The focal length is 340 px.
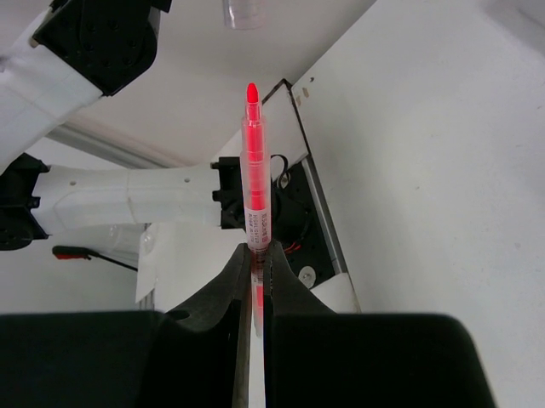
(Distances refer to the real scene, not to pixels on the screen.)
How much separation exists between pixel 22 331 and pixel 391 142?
42.9 centimetres

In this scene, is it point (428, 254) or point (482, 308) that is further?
point (428, 254)

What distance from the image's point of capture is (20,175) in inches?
13.58

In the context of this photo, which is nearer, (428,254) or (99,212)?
(428,254)

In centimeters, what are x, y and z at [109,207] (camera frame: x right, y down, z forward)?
(-17.7, 0.2, 36.0)

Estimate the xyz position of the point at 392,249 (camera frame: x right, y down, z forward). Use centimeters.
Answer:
(13.0, 4.8, 37.0)

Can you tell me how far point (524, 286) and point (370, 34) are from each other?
0.406 meters

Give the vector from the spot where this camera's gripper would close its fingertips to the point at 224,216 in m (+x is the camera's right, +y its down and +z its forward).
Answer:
(-0.051, -0.008, 0.234)

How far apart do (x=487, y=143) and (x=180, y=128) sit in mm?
544

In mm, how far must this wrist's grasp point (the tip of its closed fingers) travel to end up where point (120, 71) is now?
176

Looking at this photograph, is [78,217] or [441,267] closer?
[441,267]

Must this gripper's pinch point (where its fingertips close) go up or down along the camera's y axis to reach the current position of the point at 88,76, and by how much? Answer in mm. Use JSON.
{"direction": "up", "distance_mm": 111}

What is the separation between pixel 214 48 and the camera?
56.4 cm

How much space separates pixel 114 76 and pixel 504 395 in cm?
37.8

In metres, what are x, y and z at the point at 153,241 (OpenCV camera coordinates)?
(-0.320, 0.095, 0.892)

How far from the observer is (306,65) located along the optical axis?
62.0cm

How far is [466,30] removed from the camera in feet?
1.261

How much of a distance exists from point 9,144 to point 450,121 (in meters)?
0.422

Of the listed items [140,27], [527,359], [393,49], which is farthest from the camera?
[393,49]

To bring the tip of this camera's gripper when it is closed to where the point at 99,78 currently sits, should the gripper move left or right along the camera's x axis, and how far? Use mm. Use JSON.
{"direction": "left", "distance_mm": 119}

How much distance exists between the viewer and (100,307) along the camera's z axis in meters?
1.148

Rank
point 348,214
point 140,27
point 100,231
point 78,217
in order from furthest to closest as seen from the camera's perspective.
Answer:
point 100,231, point 348,214, point 78,217, point 140,27

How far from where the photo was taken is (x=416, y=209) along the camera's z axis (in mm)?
362

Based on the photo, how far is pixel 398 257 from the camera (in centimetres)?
36.1

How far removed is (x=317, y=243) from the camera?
1.472 feet

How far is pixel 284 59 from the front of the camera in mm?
605

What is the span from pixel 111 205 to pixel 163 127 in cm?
35.5
